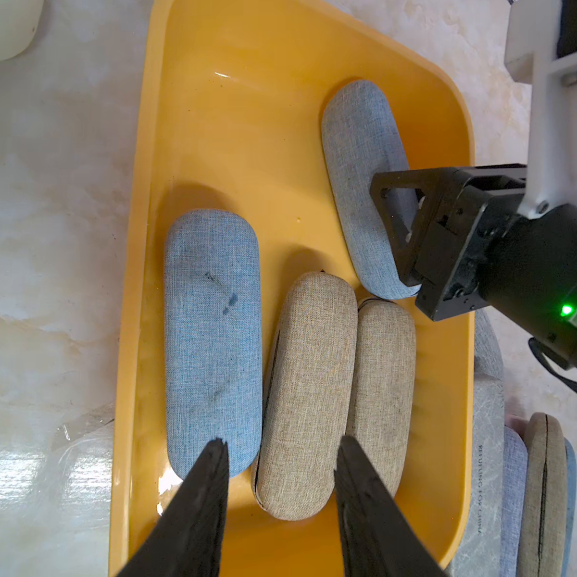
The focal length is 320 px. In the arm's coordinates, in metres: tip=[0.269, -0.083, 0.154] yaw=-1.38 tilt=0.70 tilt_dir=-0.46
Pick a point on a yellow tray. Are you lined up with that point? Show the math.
Yellow tray: pixel (246, 65)
Where the gripper would land if lowered straight down: (195, 384)
Error right in the picture ≈ 0.038 m
Error up in the picture ≈ 0.203 m
Picture right, in the arm's axes = (cos(yaw), sin(yaw)) = (cos(-1.38), sin(-1.38)) = (0.190, -0.982)
Picture up, in the arm's axes = (-sin(yaw), cos(yaw)) = (0.982, 0.190)
Move = error right × picture right + error up × picture up = 0.038 × (0.190, -0.982) + 0.203 × (0.982, 0.190) = (0.207, 0.001) m
New position = tip + move = (0.269, -0.083) + (0.207, 0.001) = (0.476, -0.082) m
Length of the move = √(0.207² + 0.001²) = 0.207 m
Lined up (within 0.02 m)? 0.207 ≥ 0.02, so no
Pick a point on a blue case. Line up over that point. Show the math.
Blue case: pixel (211, 243)
Where the gripper would land if lowered straight down: (195, 384)
Error right in the picture ≈ 0.009 m
Error up in the picture ≈ 0.077 m
Picture right, in the arm's axes = (cos(yaw), sin(yaw)) = (cos(-1.38), sin(-1.38)) = (0.190, -0.982)
Picture up, in the arm's axes = (-sin(yaw), cos(yaw)) = (0.982, 0.190)
Move = error right × picture right + error up × picture up = 0.009 × (0.190, -0.982) + 0.077 × (0.982, 0.190) = (0.077, 0.006) m
New position = tip + move = (0.269, -0.083) + (0.077, 0.006) = (0.346, -0.077) m
Length of the move = √(0.077² + 0.006²) = 0.077 m
Lined up before moving (within 0.02 m)? 0.077 ≥ 0.02, so no
